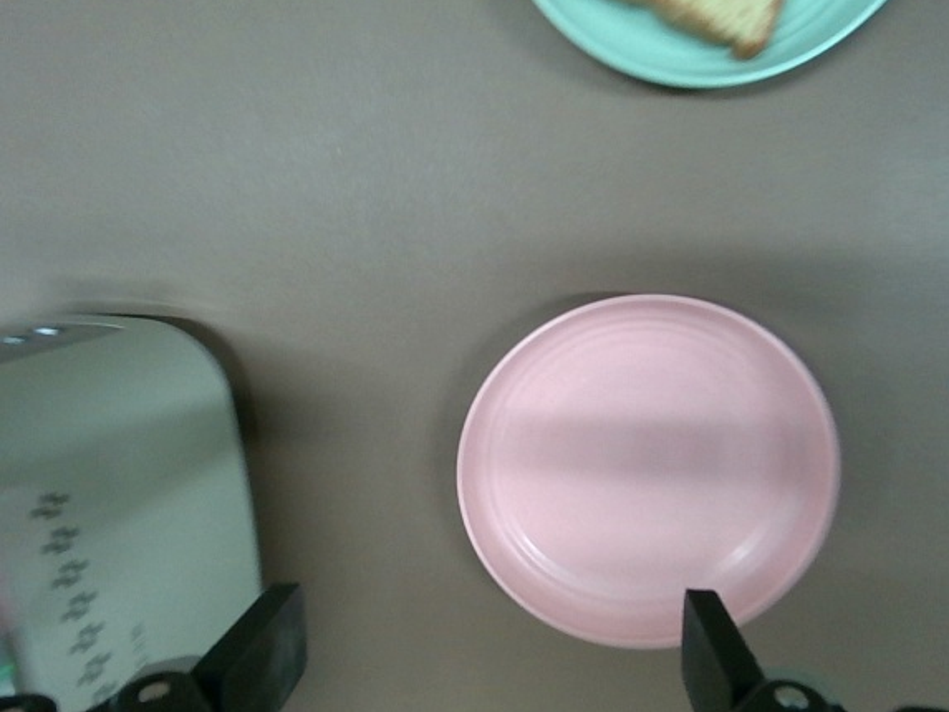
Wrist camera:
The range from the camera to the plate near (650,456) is 36 centimeters.
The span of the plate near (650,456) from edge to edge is 21 centimeters.
